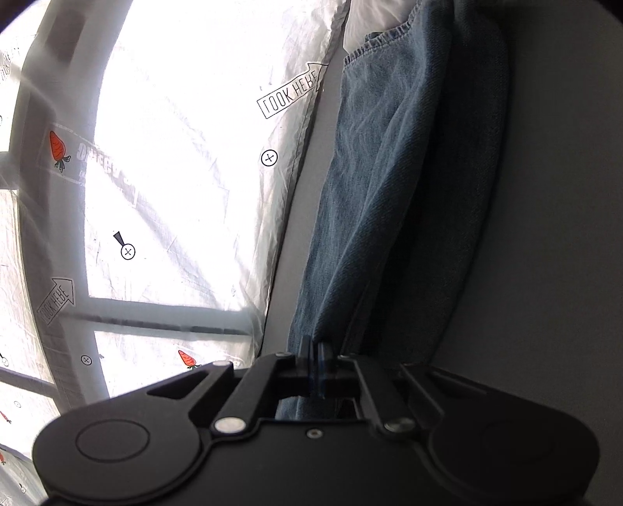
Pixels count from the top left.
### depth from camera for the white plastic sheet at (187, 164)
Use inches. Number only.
15.9

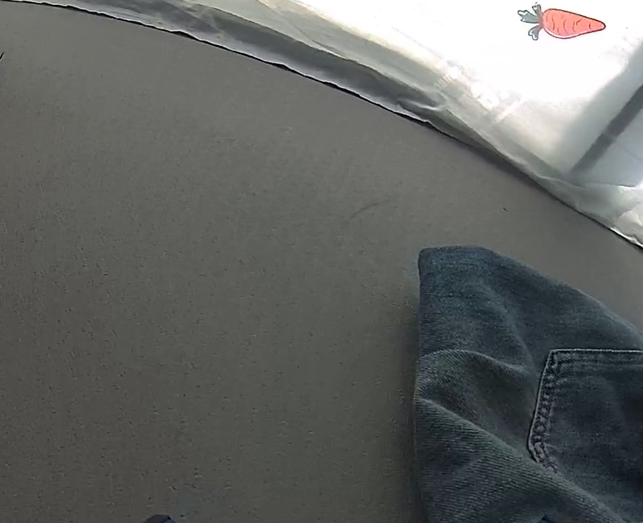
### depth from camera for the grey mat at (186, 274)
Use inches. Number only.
10.9

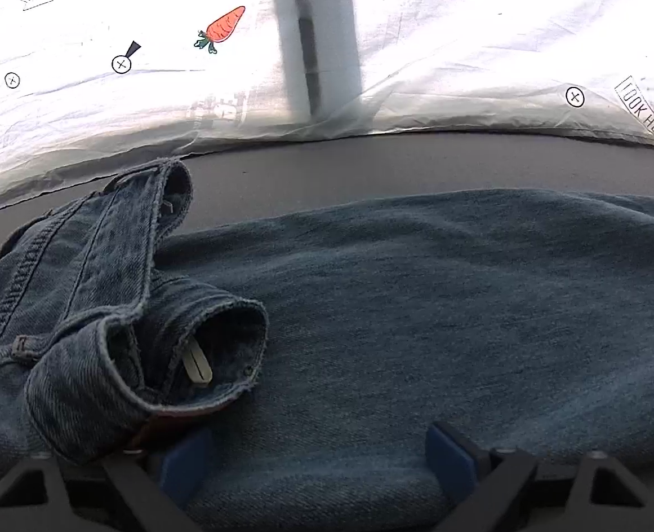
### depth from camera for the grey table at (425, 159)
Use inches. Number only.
15.7

